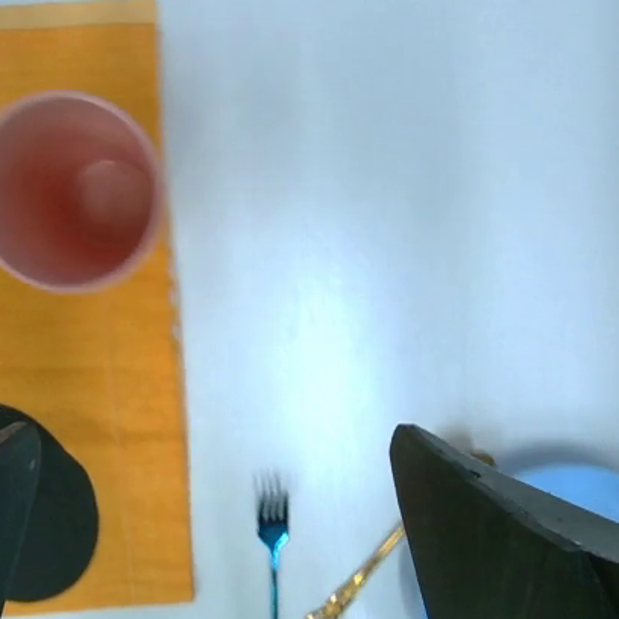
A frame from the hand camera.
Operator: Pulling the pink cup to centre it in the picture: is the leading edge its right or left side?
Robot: right
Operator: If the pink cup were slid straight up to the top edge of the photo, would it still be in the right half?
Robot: no
